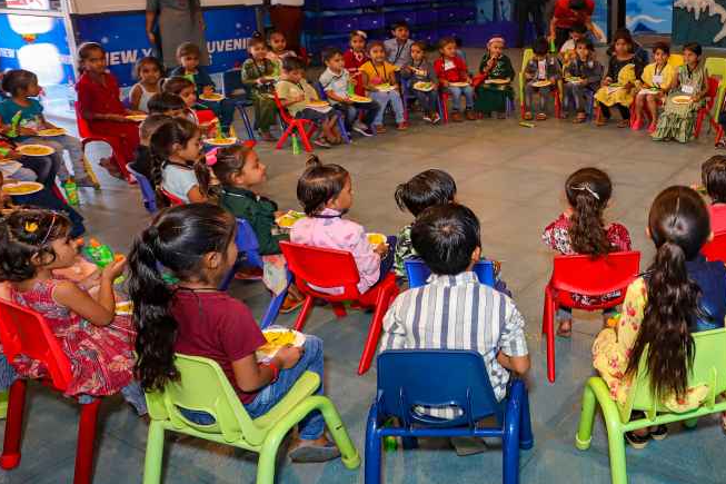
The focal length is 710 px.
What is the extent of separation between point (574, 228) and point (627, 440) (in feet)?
2.74

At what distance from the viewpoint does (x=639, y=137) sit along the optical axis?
695 cm

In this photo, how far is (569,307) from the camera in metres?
2.98

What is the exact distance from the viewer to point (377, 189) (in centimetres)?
571

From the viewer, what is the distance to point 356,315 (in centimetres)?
366

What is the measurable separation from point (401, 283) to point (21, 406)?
5.95 feet

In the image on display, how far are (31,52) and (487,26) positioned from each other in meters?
8.79

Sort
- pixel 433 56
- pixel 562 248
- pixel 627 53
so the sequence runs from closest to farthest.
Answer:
pixel 562 248
pixel 627 53
pixel 433 56

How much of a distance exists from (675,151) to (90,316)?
5.58m

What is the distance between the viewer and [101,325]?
246 centimetres

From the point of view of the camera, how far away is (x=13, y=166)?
441 cm

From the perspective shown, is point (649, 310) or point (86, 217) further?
point (86, 217)

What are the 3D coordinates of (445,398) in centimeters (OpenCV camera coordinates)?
(23, 44, 199)

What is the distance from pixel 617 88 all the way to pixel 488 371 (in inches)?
235

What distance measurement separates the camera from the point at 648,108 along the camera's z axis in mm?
7117

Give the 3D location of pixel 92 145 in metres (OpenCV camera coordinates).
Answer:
(-2.89, -1.04, 7.81)

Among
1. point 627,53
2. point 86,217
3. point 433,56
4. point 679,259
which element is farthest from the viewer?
point 433,56

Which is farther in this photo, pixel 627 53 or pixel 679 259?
pixel 627 53

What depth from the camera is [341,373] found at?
3151 millimetres

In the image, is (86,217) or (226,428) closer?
(226,428)

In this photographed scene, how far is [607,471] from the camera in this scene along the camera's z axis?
7.88ft

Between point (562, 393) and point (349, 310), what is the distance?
4.05 ft

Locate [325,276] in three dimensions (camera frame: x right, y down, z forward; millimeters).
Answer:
(-158, 145, 3044)
